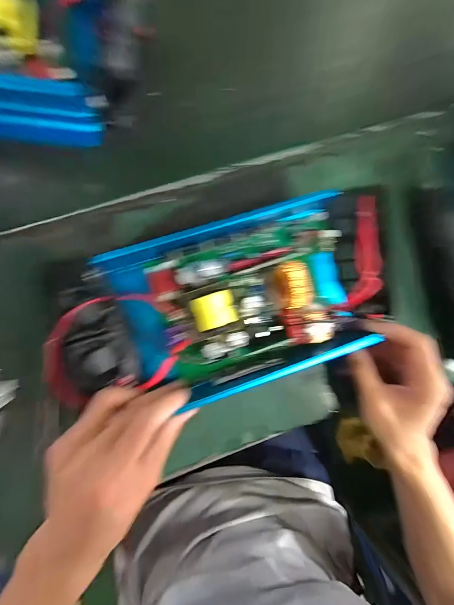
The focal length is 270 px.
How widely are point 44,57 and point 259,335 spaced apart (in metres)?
0.326

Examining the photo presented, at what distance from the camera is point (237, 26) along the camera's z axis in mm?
476

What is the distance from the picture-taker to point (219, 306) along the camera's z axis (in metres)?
0.240

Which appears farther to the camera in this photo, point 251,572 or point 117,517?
point 251,572

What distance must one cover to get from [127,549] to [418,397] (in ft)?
1.275

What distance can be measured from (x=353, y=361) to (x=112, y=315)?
0.231 meters

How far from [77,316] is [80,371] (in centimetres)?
4.4

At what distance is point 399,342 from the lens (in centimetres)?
24.6

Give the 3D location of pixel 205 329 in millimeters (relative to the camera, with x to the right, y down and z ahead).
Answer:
(-18, 24, 238)

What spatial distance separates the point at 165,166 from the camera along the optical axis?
37.3cm

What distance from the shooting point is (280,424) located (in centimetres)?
30.5

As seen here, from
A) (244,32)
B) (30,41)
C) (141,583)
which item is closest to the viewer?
(30,41)

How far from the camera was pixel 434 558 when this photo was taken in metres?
0.272

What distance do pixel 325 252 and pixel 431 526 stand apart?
291mm

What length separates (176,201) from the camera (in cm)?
27.7

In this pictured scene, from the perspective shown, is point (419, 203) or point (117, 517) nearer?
point (117, 517)

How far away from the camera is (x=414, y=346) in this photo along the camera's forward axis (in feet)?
0.785

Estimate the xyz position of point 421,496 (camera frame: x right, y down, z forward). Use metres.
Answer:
(0.189, 0.189, 0.265)

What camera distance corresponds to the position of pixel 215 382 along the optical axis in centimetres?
24.8

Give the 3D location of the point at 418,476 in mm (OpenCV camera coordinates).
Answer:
(182, 166, 260)

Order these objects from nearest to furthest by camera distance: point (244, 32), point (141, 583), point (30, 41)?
point (30, 41)
point (141, 583)
point (244, 32)

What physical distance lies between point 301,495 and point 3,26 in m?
0.610

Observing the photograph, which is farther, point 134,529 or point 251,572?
point 134,529
